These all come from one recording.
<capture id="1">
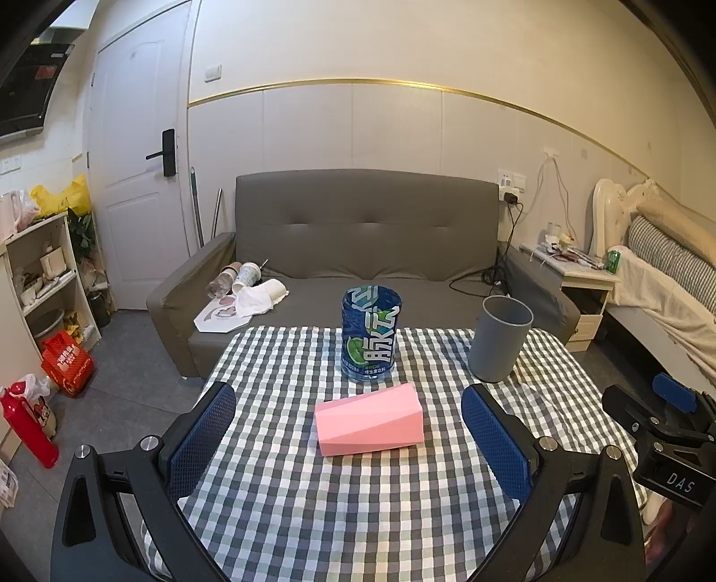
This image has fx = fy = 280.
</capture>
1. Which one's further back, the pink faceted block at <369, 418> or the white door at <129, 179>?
The white door lies farther out.
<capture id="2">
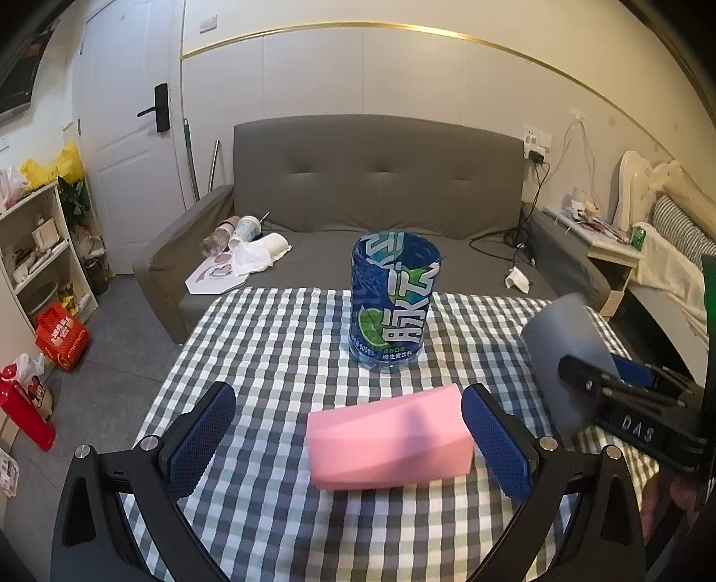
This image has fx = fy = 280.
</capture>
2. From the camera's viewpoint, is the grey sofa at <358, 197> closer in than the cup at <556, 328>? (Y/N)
N
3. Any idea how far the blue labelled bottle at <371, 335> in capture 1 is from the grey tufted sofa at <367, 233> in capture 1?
That's roughly 33.9 inches.
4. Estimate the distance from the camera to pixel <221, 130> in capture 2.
Around 35.9 inches.
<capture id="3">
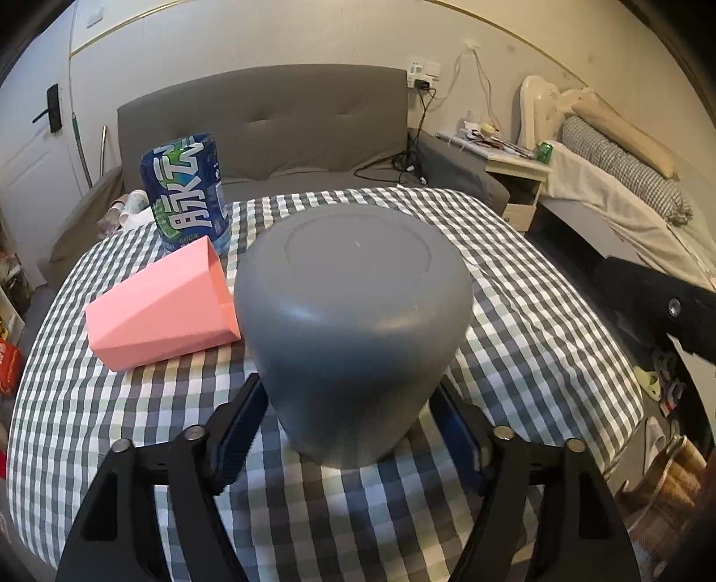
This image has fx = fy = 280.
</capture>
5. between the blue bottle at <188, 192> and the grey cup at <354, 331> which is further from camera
the blue bottle
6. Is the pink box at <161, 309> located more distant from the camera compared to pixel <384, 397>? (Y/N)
Y
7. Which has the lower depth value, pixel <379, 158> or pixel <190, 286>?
Pixel <190, 286> sits closer.
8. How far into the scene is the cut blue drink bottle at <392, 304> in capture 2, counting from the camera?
Roughly 7.6 inches from the viewpoint.
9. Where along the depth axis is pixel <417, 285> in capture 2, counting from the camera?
7.3 inches from the camera.
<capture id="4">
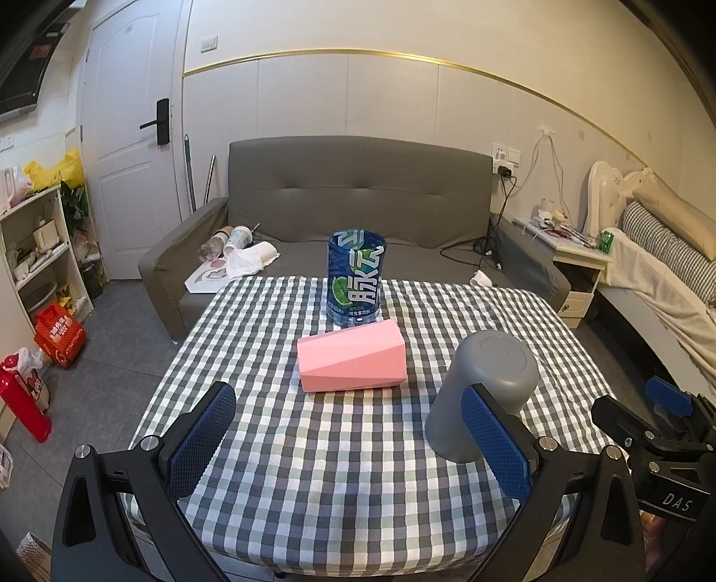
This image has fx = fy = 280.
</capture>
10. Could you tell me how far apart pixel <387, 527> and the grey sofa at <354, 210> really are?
Around 42.7 inches, point to point.
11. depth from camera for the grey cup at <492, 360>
6.6 inches.
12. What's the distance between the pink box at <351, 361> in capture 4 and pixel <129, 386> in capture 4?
About 41.4 inches apart.
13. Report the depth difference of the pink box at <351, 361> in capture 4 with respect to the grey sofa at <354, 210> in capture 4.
Looks like -33.3 inches.
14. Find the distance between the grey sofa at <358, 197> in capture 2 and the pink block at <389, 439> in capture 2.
I'd say 37.1 inches.
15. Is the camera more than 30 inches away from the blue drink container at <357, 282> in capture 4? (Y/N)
N
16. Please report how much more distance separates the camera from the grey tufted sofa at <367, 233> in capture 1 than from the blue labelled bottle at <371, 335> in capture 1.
The gap is 31.2 inches.
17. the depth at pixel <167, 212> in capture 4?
Depth: 47.2 inches.
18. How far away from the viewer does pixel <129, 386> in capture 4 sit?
31.3 inches or so.
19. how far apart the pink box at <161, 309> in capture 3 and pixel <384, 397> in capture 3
I'd say 4.9 inches.
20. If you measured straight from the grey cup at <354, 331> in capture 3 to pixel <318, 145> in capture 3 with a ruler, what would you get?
Estimated: 41.1 inches.
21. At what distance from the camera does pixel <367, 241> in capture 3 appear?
The depth is 2.9 inches.
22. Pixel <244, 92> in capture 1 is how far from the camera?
Pixel <244, 92> in capture 1 sits about 35.8 inches away.
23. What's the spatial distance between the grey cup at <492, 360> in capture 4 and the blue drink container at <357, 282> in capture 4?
Looks like 7.1 inches.
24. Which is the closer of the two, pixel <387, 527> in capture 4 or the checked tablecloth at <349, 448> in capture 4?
Pixel <387, 527> in capture 4, I think.
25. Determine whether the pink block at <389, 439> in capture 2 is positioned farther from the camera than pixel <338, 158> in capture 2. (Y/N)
N
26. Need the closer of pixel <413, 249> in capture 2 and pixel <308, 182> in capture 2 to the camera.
That would be pixel <413, 249> in capture 2.
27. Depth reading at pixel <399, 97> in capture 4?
It's about 36.3 inches away.
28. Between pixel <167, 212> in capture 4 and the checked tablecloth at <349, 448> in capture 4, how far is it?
Estimated: 59.9 inches.
